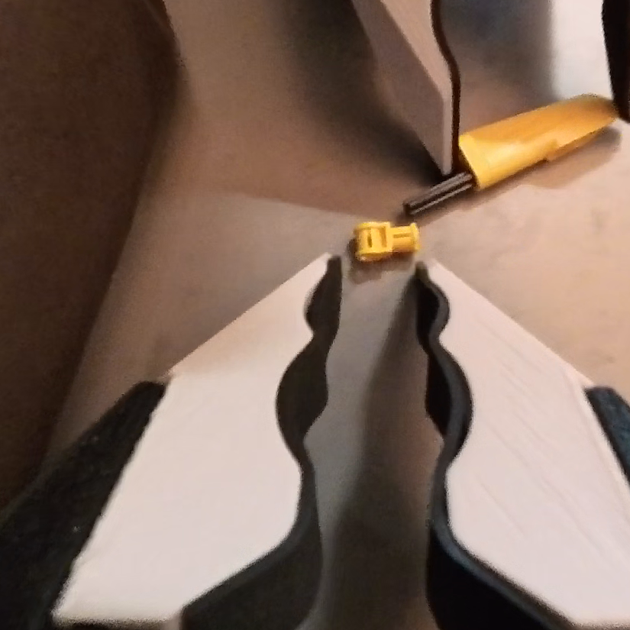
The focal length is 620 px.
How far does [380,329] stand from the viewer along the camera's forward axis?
6.02 inches

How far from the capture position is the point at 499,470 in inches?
3.06

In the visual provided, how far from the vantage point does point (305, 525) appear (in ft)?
0.241

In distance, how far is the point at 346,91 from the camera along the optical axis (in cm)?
16.8

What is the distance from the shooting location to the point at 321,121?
6.54 inches
